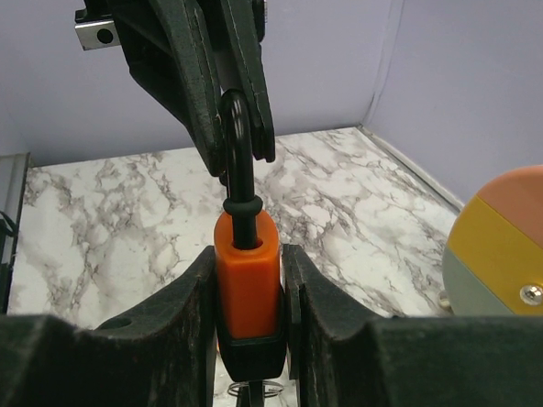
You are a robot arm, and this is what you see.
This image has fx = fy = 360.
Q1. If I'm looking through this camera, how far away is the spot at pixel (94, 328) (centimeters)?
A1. The spot at pixel (94, 328) sits about 42.1 centimeters away.

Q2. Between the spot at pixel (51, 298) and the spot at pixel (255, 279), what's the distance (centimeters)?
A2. 45.1 centimeters or so.

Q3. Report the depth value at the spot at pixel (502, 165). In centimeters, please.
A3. Close to 60.4 centimeters.

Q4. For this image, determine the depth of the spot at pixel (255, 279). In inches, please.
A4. 3.9 inches or so.

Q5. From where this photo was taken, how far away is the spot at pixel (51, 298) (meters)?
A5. 0.446 meters from the camera.

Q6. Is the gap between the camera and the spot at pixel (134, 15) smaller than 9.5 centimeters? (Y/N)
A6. N

